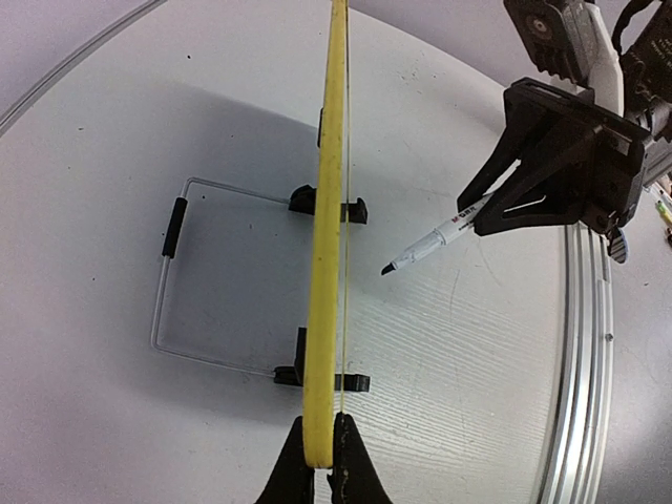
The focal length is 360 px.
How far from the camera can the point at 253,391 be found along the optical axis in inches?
10.05

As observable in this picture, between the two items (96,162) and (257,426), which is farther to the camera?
(96,162)

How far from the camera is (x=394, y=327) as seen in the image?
30.7cm

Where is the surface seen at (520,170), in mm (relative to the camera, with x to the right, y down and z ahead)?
(100, -39, 163)

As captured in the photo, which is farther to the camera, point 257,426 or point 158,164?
point 158,164

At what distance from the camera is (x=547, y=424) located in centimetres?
29.8

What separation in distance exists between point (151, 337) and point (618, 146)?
0.339 metres

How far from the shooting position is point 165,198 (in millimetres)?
305

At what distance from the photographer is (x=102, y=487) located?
189 mm

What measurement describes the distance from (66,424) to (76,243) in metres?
0.156

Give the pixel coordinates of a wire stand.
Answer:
[168, 273]

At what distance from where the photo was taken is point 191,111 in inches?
13.96

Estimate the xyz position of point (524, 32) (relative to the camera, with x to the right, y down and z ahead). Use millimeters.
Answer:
(97, -105, 135)

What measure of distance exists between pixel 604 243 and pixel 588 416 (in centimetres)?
27.0

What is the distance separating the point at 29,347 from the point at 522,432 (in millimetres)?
459

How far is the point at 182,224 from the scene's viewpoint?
0.299 m

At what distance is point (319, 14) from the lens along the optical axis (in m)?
0.508

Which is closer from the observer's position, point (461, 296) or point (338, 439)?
point (338, 439)
